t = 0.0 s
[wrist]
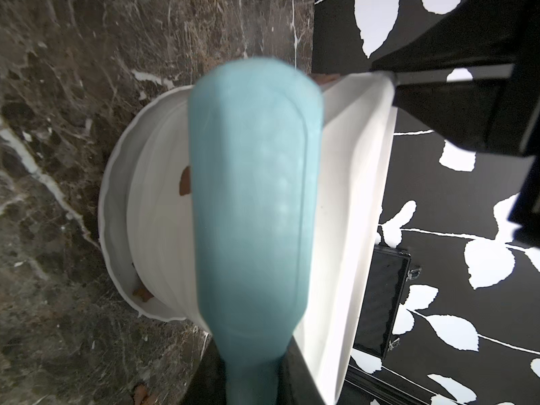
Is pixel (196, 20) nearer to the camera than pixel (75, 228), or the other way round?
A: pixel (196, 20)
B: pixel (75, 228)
B
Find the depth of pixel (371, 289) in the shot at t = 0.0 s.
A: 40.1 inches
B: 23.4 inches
B
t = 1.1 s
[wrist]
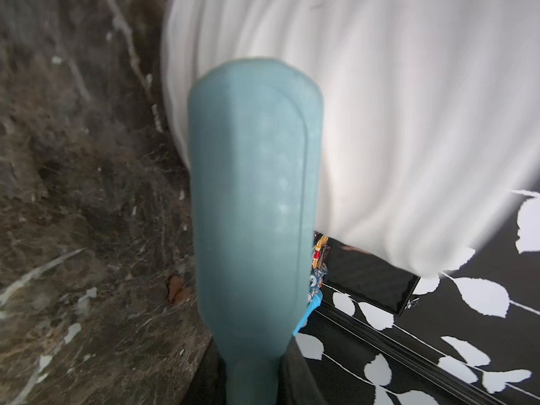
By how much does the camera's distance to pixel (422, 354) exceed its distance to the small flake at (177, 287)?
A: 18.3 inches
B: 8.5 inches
A
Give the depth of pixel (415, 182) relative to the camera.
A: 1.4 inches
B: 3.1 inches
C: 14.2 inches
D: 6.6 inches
B
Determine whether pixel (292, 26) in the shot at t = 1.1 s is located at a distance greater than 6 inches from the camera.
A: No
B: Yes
A
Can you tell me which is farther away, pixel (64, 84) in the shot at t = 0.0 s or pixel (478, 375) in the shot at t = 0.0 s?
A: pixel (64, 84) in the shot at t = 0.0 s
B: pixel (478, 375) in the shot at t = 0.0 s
B
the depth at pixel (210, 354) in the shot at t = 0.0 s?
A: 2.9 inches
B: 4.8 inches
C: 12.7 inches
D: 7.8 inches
A
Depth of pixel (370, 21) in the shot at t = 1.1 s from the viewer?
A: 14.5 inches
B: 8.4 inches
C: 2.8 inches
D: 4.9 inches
C
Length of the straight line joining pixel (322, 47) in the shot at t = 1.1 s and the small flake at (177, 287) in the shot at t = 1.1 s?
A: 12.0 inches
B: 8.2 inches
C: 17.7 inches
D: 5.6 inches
B
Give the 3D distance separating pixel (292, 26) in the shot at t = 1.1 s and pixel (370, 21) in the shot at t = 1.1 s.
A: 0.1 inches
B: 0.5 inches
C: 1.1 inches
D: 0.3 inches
C
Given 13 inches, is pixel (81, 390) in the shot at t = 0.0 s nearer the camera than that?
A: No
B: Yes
B
